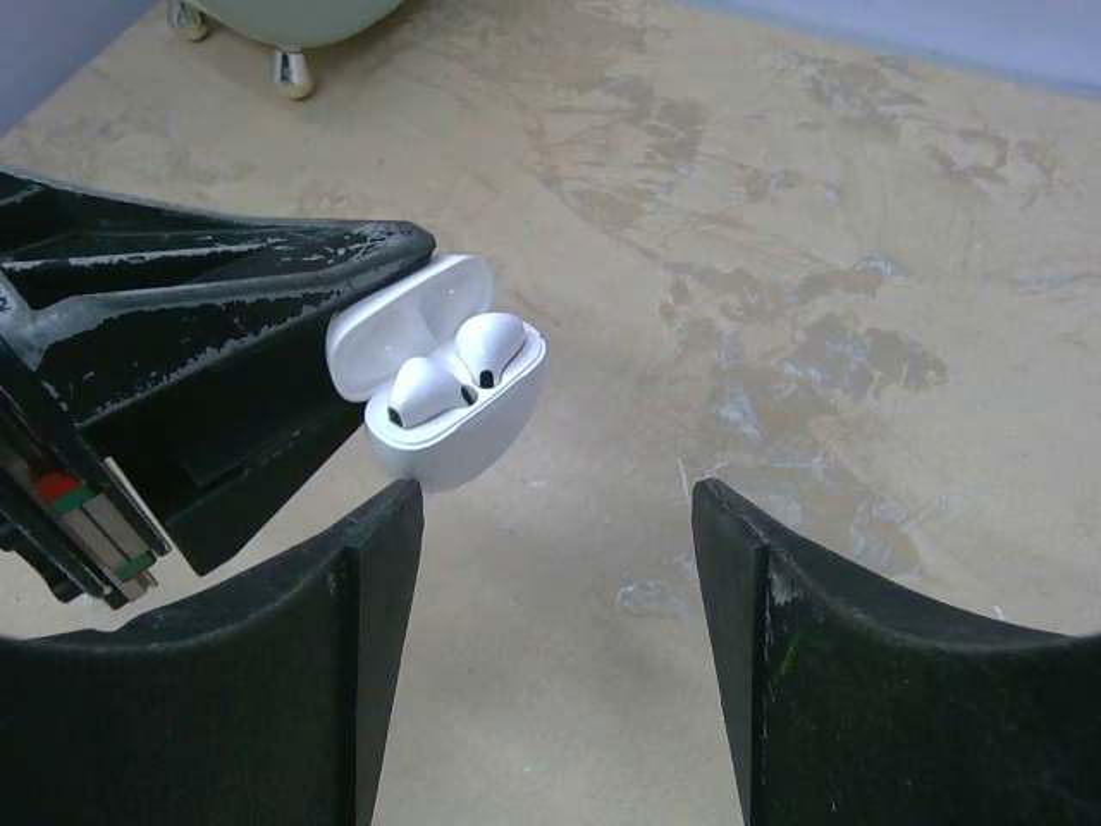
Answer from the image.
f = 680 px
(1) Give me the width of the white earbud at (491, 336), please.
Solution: 1.4 cm
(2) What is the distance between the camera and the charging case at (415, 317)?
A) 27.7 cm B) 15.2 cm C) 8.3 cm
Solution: B
